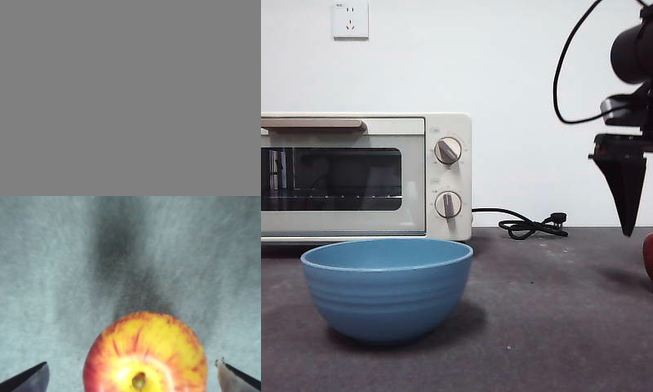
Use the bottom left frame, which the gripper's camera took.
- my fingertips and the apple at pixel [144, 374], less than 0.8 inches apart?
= Yes
